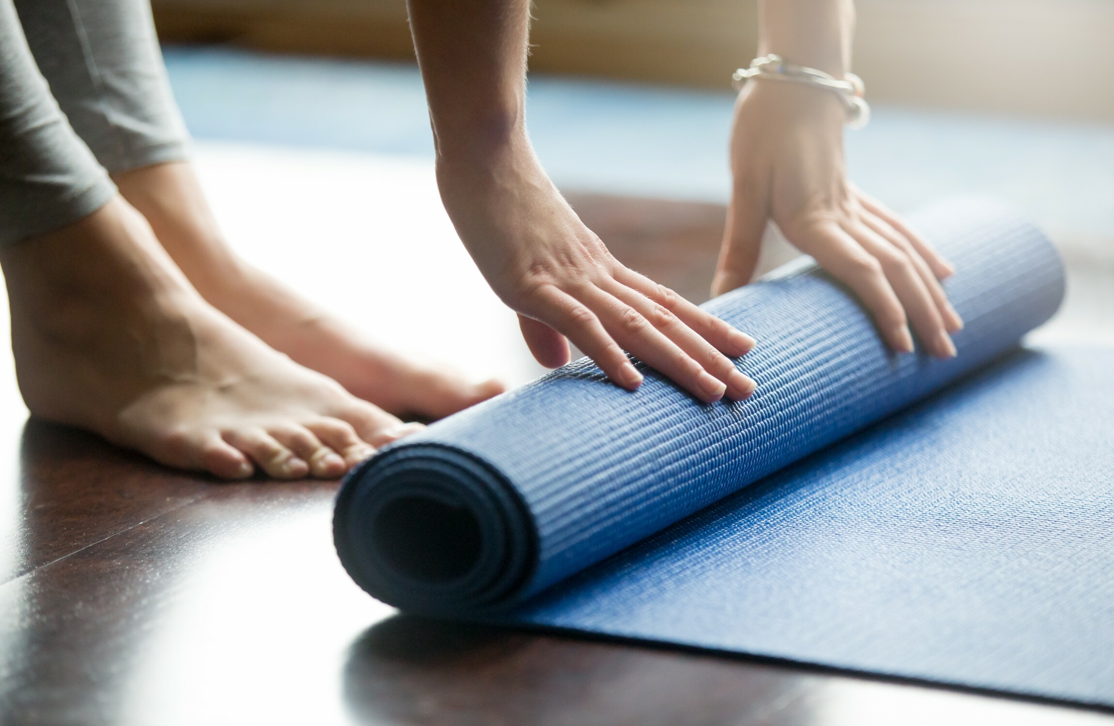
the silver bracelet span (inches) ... 2.7
